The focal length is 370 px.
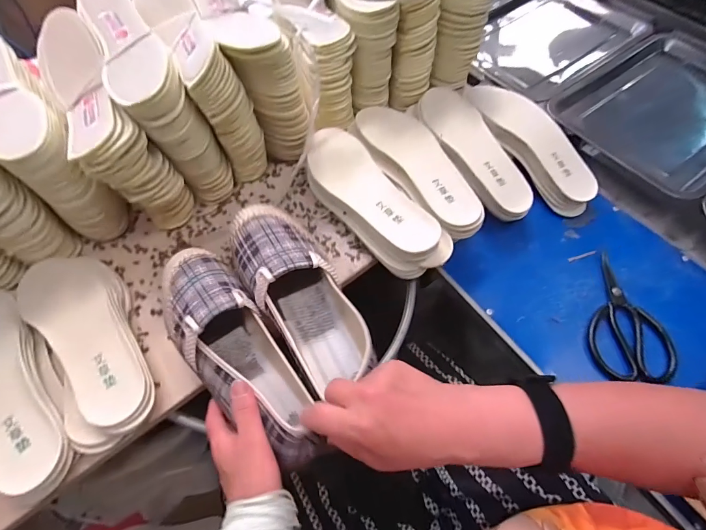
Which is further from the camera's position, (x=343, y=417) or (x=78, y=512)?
(x=78, y=512)

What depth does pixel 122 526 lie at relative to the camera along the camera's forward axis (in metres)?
0.843

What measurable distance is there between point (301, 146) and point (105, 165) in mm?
261

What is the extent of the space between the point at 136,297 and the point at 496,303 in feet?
1.581

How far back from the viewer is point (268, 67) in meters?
0.433

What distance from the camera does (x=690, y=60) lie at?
2.326ft

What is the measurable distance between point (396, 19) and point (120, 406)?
0.594 meters

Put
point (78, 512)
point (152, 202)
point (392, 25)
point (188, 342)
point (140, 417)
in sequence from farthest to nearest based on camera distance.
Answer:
point (78, 512)
point (392, 25)
point (152, 202)
point (140, 417)
point (188, 342)

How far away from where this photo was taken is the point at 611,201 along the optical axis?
603 mm

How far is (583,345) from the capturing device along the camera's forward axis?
0.476 metres

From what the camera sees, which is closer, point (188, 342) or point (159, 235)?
point (188, 342)

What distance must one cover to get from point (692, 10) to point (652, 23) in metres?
0.143

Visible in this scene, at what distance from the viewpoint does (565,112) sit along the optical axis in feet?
2.075

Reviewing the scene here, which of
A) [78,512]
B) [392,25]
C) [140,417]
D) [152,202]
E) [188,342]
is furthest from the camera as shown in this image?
[78,512]

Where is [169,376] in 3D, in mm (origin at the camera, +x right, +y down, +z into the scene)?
(-218, 132, 440)

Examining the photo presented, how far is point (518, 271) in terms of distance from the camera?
1.748 ft

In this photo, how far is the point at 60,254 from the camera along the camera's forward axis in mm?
503

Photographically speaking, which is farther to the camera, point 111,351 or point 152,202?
point 152,202

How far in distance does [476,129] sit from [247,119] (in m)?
0.343

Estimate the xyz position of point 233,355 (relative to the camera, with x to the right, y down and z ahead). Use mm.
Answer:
(-127, 96, 394)

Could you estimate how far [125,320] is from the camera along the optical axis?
0.450 meters

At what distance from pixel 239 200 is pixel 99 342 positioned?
0.847 feet

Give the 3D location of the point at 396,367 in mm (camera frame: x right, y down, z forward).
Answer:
(34, 79, 287)
